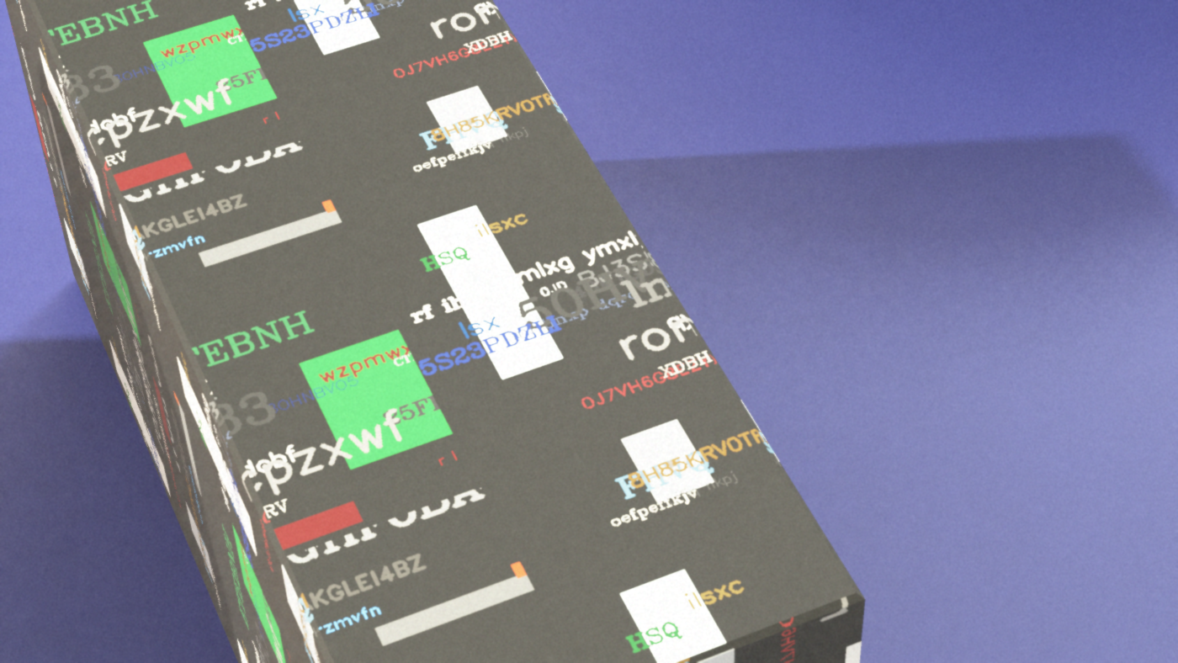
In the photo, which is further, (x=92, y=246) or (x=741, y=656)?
(x=92, y=246)

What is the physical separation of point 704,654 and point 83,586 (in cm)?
15.0

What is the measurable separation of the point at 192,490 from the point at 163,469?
1.36 inches

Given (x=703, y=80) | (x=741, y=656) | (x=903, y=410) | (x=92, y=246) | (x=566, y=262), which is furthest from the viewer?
(x=703, y=80)

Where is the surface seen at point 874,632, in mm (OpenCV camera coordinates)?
(45, 47, 420)

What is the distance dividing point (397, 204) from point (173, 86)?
1.58 inches

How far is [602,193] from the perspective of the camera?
36.1 centimetres

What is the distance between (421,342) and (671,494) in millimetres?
40

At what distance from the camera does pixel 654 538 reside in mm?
323

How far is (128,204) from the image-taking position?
36.2 centimetres

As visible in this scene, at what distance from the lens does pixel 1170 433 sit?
17.50 inches

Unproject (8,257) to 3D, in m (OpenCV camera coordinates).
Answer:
(-0.103, -0.013, 0.477)

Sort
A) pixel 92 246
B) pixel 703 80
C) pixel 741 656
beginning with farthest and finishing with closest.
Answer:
pixel 703 80
pixel 92 246
pixel 741 656

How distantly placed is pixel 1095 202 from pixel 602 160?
0.089m

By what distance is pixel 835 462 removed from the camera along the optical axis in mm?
442

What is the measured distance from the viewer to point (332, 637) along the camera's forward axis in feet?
1.033

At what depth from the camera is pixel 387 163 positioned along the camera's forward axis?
0.366 metres

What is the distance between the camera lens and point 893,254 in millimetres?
472

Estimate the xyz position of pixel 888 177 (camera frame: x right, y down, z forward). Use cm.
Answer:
(5.4, -2.8, 48.4)

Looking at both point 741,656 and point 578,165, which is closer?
point 741,656

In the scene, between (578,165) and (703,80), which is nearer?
(578,165)

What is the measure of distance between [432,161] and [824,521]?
0.105 m

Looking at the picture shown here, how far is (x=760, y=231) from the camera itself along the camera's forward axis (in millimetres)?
476
